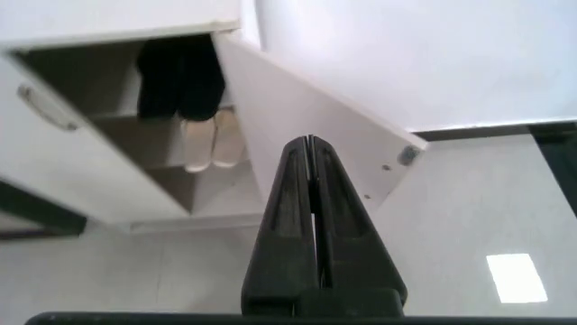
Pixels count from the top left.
Guess how far the grey floor seen at x=469, y=199 is from the lens.
[a] 1987 mm
[b] 1049 mm
[c] 3766 mm
b

Depth of the point at x=402, y=41 from the viewer?
[a] 1723 mm
[b] 3752 mm
[c] 791 mm
c

Estimate, in the real 3D scene, the distance from the point at x=461, y=29 to the grey floor seen at x=469, y=199.
[a] 923 mm
[b] 597 mm
[c] 386 mm
[d] 1427 mm
b

Along the viewing direction, how far away is the point at x=482, y=144?
[a] 1652 mm
[b] 2442 mm
[c] 1117 mm
c

Checking: how far is the point at x=482, y=144 from the point at x=229, y=204?
[a] 6854 mm
[b] 1876 mm
[c] 981 mm
[d] 3585 mm
c

closer to camera: the point at x=229, y=204 or the point at x=461, y=29?
[a] the point at x=229, y=204
[b] the point at x=461, y=29
b

Find the distance between the point at x=417, y=80 and the camera.
[a] 456 mm
[b] 915 mm
b

